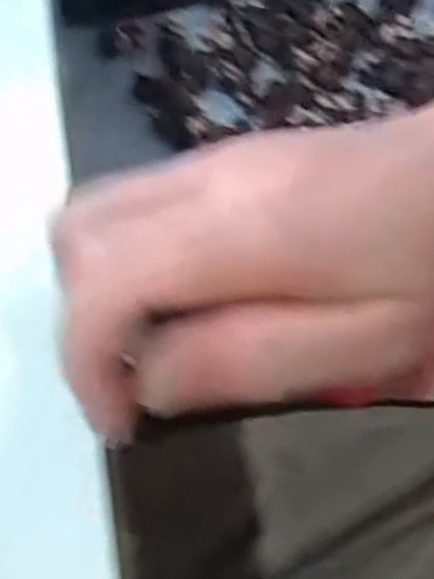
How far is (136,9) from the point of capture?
0.773m

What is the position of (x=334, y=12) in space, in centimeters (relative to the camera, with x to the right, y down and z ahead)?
(10.6, -25.1, 76.2)

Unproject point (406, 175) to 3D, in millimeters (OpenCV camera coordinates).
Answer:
(44, -26, 191)

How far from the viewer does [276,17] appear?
2.476ft

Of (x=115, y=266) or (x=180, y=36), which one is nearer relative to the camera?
(x=115, y=266)

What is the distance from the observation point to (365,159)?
19.1 cm

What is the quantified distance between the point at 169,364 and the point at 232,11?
654mm

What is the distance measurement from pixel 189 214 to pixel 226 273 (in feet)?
0.050

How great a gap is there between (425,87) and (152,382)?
1.935ft

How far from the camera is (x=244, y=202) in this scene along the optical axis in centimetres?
17.8

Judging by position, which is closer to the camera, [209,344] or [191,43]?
[209,344]

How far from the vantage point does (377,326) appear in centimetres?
18.0

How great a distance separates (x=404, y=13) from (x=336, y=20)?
0.062 metres

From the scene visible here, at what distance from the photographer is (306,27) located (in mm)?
749

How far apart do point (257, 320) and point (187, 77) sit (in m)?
0.582

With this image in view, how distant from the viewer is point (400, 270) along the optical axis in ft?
0.595

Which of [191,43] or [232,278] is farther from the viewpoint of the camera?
[191,43]

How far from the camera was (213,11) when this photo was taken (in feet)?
2.505

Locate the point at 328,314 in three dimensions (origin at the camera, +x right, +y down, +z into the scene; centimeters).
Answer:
(2.4, 0.6, 17.7)

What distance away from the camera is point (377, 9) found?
76.6 centimetres

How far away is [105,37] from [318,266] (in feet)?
2.085
